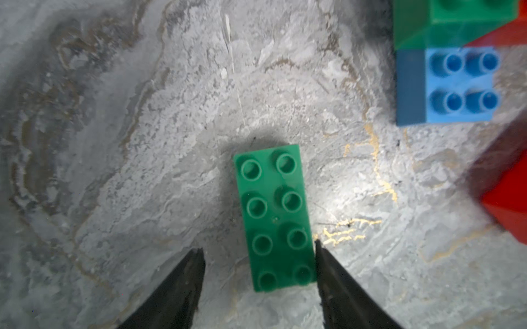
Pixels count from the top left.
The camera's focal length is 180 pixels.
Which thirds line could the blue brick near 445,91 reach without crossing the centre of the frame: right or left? Right
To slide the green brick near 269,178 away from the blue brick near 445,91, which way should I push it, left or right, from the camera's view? Left
